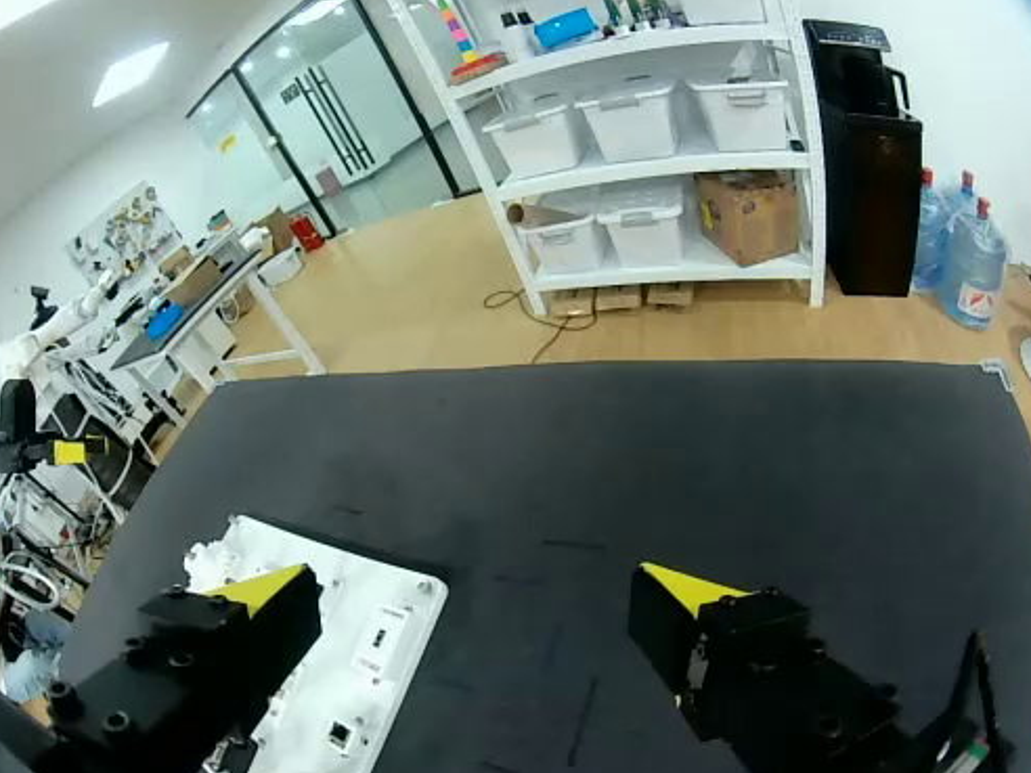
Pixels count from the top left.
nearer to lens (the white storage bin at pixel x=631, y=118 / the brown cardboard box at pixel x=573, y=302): the white storage bin
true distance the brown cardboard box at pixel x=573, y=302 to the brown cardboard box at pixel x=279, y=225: 298.6 cm
